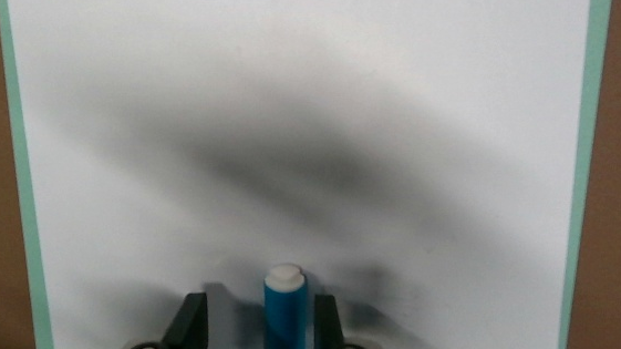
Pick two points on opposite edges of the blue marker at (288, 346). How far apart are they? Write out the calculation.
True size ≈ 1.6 cm
Endpoints: (265, 346), (306, 346)
Size in pixels = 306 − 265 = 41 px
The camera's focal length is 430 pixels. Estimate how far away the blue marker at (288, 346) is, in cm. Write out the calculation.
Distance = focal length × true size ÷ size in pixels = 430 × 1.6 ÷ 41 = 16.8 cm
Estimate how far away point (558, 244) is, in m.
0.16
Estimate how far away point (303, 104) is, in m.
0.16
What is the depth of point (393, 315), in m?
0.17
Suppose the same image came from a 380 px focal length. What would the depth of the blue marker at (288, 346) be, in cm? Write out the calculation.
Distance = focal length × true size ÷ size in pixels = 380 × 1.6 ÷ 41 = 14.8 cm
